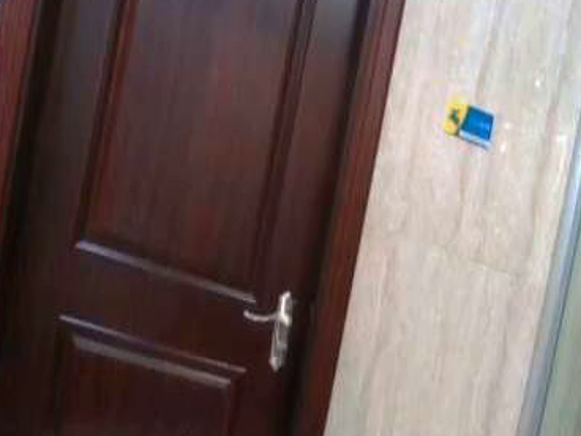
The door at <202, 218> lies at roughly 124cm from the camera.
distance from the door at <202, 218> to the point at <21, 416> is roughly 54cm
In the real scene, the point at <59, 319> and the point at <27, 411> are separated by 17cm, point to point.
